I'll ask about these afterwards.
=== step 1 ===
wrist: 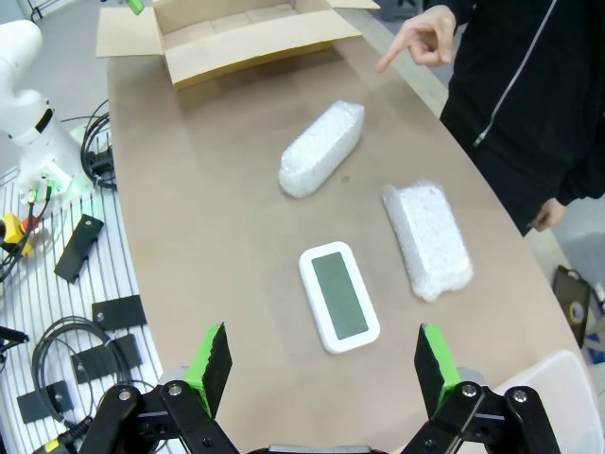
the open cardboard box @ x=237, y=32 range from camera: 54.7 centimetres
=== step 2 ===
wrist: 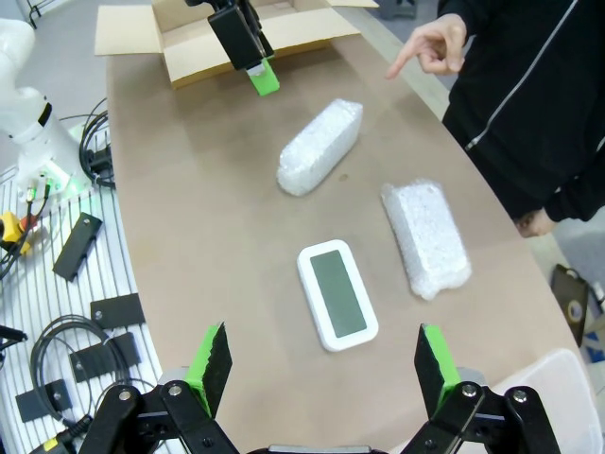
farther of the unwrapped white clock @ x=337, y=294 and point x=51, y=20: point x=51, y=20
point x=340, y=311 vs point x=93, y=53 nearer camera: point x=340, y=311
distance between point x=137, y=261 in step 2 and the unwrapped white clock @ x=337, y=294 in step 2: 29.8 centimetres
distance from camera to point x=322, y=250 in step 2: 44.2 centimetres
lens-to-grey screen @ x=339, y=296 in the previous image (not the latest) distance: 41.8 centimetres
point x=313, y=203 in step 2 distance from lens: 52.3 centimetres
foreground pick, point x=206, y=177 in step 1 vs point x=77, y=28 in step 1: point x=206, y=177 in step 1
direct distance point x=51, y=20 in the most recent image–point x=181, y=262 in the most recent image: 401.2 centimetres
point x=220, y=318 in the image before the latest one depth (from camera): 44.8 centimetres
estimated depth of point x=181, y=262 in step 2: 47.8 centimetres
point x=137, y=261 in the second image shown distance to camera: 47.6 centimetres
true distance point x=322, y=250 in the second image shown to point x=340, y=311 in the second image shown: 8.3 centimetres
